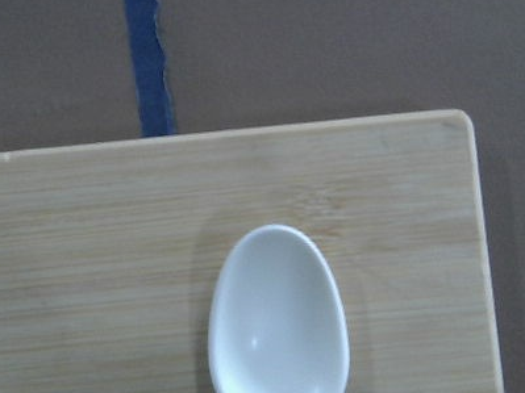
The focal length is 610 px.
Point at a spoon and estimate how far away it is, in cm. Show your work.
Pixel: (276, 322)
Endpoints: (211, 371), (348, 371)
Size in the image = 348 - 211 = 137 px
Real size: about 3.2 cm
Distance from the camera = focal length * real size / size in the image = 610 * 3.2 / 137 = 14.2 cm
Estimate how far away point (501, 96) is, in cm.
17.2
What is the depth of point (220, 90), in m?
0.172
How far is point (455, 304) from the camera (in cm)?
15.3
